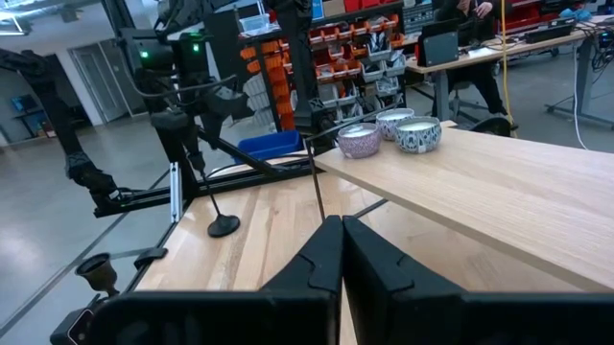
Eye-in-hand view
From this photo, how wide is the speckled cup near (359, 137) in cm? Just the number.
6
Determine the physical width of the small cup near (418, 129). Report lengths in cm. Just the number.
6
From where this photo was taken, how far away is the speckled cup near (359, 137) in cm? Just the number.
44
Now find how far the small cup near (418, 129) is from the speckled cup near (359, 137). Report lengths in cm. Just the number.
8
